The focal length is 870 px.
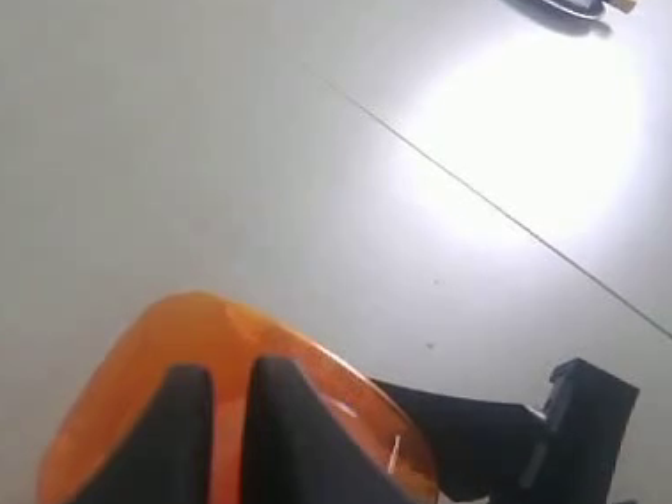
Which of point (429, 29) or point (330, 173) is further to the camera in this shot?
point (429, 29)

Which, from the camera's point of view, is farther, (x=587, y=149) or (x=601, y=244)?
(x=587, y=149)

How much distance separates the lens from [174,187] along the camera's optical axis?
52.4cm

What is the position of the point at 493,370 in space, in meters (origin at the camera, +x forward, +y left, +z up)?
(0.532, -0.092, -0.070)

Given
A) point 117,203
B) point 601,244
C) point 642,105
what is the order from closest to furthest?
1. point 117,203
2. point 601,244
3. point 642,105

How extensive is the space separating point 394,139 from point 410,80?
0.339 feet

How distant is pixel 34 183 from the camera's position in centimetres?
47.6

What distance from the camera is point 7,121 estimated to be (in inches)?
19.73

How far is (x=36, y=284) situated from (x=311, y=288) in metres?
0.159

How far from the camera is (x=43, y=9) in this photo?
0.593 metres

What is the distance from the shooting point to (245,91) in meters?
0.631

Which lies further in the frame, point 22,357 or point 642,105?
point 642,105

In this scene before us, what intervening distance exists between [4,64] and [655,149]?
0.617m

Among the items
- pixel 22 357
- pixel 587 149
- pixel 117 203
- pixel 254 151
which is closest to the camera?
pixel 22 357

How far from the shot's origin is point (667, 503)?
0.525m

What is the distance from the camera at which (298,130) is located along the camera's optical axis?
0.623 m

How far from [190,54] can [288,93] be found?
78 millimetres

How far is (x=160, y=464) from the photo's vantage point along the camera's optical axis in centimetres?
8.7

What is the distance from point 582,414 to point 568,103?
66.0cm

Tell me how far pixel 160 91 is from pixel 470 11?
1.475 ft

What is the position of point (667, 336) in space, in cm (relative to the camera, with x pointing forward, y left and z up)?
(64.9, -23.1, -5.9)

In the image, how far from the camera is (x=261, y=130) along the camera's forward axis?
60.5 cm

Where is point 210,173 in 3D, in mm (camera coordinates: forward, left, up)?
(547, 80, 50)
